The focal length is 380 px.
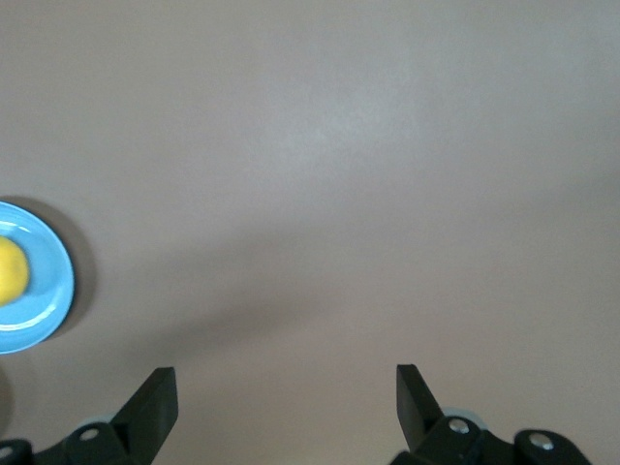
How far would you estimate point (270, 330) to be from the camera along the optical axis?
20.64 inches

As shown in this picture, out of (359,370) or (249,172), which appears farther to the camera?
(359,370)

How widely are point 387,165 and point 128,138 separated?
1.111ft

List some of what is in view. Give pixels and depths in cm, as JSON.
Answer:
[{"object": "blue plate", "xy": [52, 292], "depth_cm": 48.4}]

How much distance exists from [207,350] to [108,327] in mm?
138

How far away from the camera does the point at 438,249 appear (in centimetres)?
52.5

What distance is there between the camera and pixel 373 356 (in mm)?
541

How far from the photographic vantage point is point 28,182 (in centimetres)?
47.3

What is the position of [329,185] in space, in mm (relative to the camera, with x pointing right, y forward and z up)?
(23, 502, 65)

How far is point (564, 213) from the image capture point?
1.743 feet

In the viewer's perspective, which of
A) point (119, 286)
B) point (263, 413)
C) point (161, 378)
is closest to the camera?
point (161, 378)

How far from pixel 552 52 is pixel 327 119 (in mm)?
316

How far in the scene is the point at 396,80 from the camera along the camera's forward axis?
489 mm

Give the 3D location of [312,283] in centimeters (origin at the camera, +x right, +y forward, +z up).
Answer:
(0.0, 51.9, -6.8)

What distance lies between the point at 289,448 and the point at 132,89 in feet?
1.774

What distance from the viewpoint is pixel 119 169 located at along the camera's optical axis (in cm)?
47.9

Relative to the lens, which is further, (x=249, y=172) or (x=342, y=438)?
(x=342, y=438)

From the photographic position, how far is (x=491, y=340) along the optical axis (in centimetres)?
55.1
